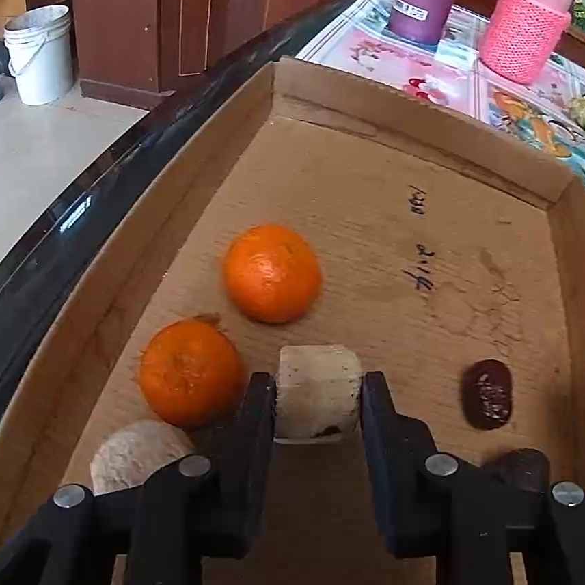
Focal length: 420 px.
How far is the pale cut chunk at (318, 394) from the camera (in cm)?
12.4
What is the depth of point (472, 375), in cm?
14.9
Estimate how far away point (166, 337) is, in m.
0.12
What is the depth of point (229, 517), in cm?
6.8
